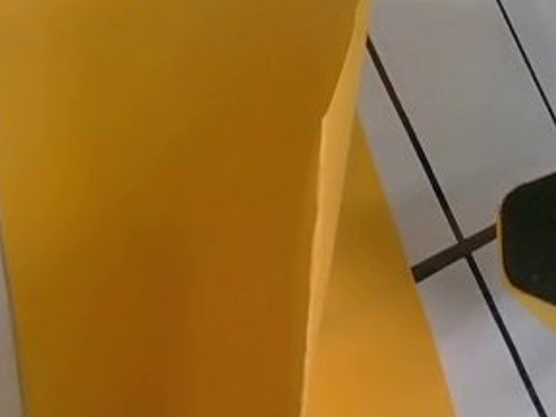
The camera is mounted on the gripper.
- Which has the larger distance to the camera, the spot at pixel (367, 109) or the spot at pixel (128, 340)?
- the spot at pixel (367, 109)
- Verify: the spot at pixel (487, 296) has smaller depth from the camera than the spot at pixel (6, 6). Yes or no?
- no
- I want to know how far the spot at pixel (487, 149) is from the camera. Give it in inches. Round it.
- approximately 9 inches
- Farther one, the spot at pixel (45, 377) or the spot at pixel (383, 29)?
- the spot at pixel (383, 29)
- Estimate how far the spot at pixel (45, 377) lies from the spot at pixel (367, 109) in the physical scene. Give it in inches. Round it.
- approximately 5 inches
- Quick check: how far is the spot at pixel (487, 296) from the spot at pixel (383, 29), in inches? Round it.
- approximately 3 inches
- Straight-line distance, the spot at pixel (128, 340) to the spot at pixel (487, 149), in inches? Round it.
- approximately 6 inches
